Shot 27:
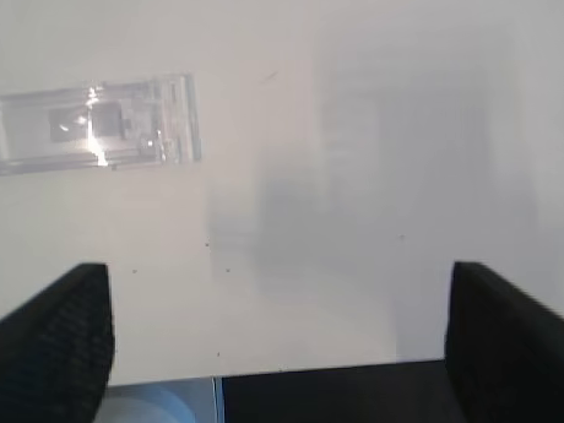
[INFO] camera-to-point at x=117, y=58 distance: 256 mm.
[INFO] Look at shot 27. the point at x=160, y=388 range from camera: 300 mm.
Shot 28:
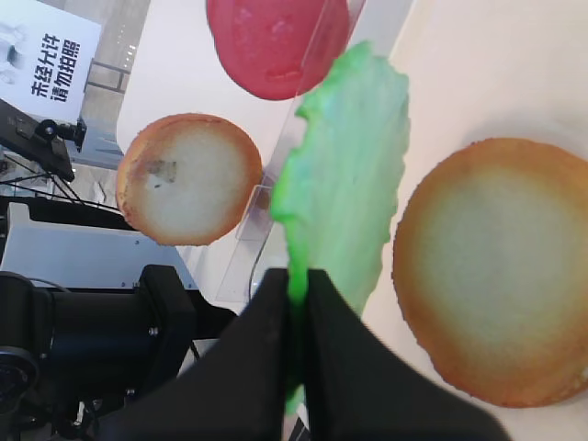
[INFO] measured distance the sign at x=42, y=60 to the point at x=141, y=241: 2015 mm.
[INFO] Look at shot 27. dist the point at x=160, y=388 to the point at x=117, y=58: 159 mm.
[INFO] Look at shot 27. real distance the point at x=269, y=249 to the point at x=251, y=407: 89 mm.
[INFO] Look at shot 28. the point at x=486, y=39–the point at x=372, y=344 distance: 174 mm.
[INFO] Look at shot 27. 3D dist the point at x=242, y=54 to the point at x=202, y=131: 38 mm.
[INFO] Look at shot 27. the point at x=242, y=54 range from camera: 259 mm.
